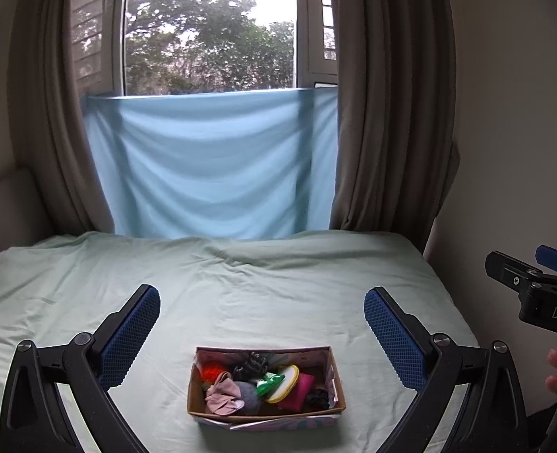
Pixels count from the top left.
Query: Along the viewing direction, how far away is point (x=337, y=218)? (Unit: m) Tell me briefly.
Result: The camera is separated from point (x=337, y=218) by 1.042m.
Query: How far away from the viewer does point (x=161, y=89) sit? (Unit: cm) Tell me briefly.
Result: The distance from the camera to point (x=161, y=89) is 88.7cm.
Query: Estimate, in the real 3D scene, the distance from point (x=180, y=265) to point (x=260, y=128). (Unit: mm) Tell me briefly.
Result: As the crow flies, point (x=180, y=265) to point (x=260, y=128) is 654mm.
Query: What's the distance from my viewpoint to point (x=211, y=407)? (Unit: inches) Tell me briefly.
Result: Point (x=211, y=407) sits 14.4in from the camera.
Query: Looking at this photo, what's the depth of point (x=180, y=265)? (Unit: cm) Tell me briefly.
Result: Measured from the camera, point (x=180, y=265) is 85.2cm away.
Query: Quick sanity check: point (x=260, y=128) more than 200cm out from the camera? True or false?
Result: False.
